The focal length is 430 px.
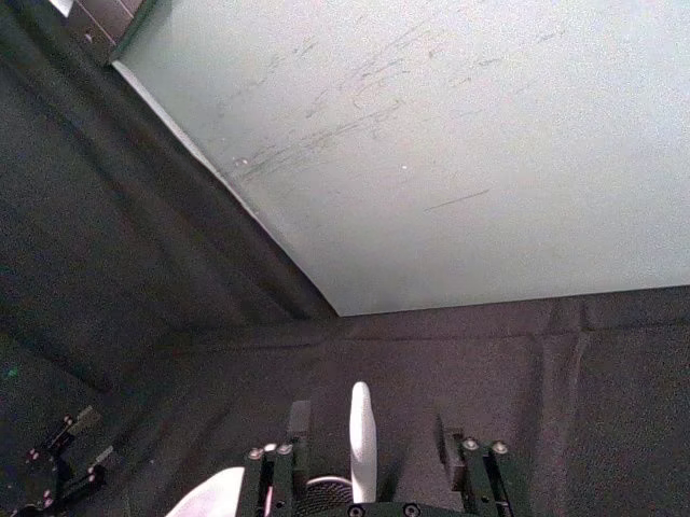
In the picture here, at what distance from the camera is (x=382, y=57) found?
23.58 inches

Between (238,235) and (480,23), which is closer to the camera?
(480,23)

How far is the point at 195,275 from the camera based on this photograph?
92.8cm

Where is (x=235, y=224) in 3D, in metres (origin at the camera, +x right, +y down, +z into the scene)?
(-0.240, -0.077, 0.935)

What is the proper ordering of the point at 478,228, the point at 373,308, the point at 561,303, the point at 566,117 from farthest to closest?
1. the point at 373,308
2. the point at 478,228
3. the point at 566,117
4. the point at 561,303

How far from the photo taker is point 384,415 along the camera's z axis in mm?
400

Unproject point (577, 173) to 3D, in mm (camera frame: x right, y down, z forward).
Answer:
(336, -123, 608)

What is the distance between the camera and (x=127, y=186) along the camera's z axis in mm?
834

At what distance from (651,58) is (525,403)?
1.393 ft

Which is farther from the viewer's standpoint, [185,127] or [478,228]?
[185,127]

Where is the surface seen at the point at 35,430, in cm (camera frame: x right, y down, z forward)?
(-56.2, 31.1, 76.4)

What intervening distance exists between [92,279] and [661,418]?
34.93 inches

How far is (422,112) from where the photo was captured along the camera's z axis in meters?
0.64

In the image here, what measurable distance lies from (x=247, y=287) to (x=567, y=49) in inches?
30.36

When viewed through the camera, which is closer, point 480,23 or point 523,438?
point 523,438

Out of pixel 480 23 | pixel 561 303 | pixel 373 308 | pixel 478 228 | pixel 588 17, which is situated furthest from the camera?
pixel 373 308

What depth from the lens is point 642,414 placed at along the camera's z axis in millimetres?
275

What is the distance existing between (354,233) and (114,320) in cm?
51.6

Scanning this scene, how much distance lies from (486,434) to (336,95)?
0.54 metres

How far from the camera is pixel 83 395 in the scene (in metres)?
0.81

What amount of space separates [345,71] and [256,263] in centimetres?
49.8

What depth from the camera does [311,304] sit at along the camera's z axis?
1.05 metres

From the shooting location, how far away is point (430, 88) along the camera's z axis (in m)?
0.60
